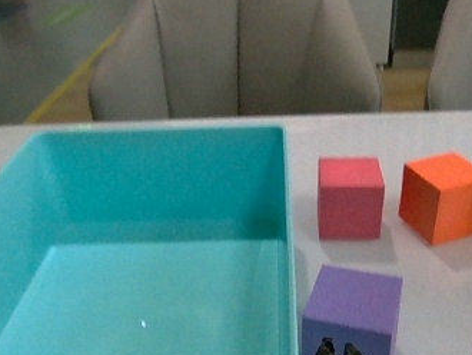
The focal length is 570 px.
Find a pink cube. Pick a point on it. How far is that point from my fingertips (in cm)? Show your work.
Where the fingertips would meet: pixel (320, 342), depth ≈ 10.2 cm
Pink cube: pixel (351, 183), depth ≈ 51.8 cm
Ahead = object depth − fingertip depth = 51.8 − 10.2 = 41.6 cm
Right of the fingertips ≈ 6.5 cm
Down from the fingertips ≈ -5.6 cm
Straight-line distance = √(ahead² + right² + down²) = √(41.6² + 6.5² + (-5.6)²) = 42.5 cm
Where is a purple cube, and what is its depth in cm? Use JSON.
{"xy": [354, 305], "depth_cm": 37.3}
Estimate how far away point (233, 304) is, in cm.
47.7
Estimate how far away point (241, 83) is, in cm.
103.4
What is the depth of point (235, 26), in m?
1.00
